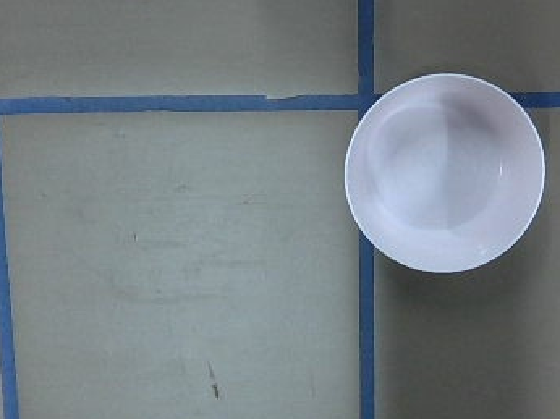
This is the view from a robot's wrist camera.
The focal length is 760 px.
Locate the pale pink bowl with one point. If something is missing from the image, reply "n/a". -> (445, 172)
